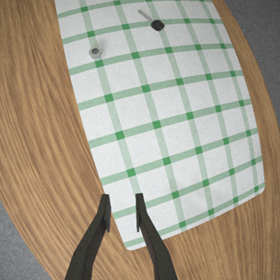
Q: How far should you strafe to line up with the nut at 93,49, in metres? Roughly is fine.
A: Left 0.04 m.
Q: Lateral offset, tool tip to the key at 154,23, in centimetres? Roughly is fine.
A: Right 5 cm.
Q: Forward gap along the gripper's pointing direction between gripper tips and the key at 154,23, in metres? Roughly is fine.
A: 0.20 m.
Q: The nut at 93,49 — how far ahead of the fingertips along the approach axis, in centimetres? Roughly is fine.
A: 16 cm.
